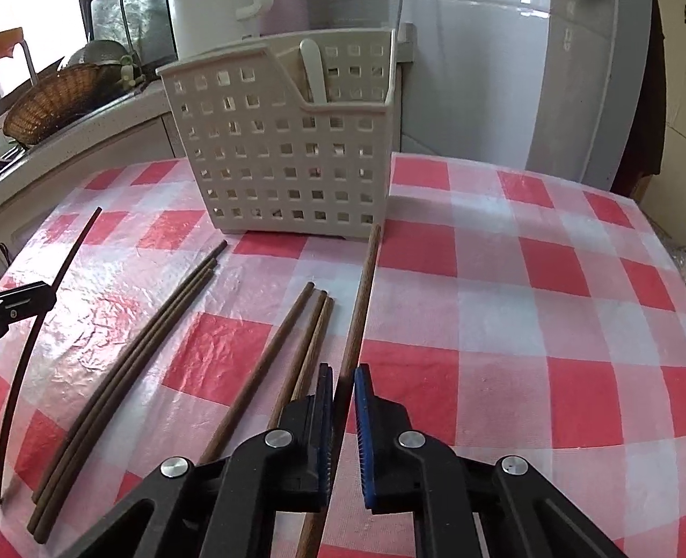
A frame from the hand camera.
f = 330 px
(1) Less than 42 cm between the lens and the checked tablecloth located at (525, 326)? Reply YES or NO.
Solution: YES.
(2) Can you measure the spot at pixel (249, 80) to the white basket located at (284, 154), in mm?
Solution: 56 mm.
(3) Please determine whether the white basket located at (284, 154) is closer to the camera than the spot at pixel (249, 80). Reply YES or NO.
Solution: NO.
